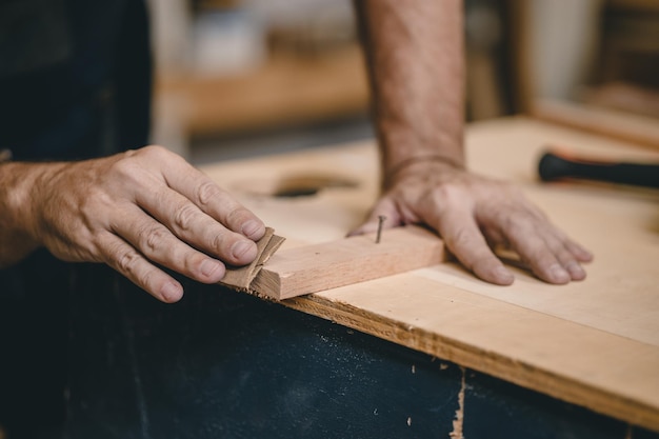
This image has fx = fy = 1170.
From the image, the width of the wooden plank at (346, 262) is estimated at 37 millimeters.
